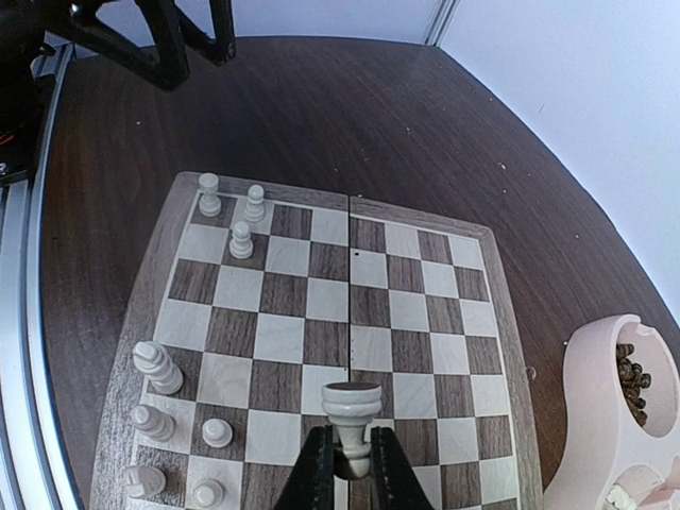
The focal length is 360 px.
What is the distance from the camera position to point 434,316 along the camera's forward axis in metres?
0.252

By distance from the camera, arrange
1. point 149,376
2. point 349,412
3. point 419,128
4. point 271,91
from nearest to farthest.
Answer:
point 349,412 < point 149,376 < point 271,91 < point 419,128

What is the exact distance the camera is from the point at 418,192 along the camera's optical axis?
0.364m

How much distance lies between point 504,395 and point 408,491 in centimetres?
20.3

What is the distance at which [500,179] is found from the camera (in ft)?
1.408

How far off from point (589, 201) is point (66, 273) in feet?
2.186

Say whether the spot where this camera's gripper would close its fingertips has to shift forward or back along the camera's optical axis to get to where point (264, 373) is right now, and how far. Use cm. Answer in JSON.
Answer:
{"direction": "forward", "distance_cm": 10.6}

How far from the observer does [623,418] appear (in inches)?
8.23

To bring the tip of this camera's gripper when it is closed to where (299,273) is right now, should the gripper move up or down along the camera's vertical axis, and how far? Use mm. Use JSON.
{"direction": "up", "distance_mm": 40}

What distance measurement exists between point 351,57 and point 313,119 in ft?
0.684

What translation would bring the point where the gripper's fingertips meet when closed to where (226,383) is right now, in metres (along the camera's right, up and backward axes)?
(-0.069, -0.020, -0.097)

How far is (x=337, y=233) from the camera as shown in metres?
0.272

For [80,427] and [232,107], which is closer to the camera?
[80,427]

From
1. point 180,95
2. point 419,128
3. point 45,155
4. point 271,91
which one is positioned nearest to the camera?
point 45,155

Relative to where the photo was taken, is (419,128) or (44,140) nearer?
(44,140)

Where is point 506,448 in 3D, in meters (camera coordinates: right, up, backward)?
(0.111, -0.135, -0.205)

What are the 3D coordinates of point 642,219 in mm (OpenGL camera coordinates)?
(478, 52, -442)

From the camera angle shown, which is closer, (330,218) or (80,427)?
(80,427)

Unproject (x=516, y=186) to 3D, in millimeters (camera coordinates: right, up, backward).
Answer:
(225, 86, -431)

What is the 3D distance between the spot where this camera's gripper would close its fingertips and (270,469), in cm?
10.6

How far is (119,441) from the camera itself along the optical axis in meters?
0.151

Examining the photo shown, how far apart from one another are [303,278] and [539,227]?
0.309m

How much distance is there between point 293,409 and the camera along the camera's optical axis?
19.0 centimetres

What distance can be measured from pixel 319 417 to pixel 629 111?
606 mm

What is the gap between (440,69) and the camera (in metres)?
0.597

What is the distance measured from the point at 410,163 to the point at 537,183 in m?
0.209

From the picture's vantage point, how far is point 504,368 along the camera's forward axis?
24.2cm
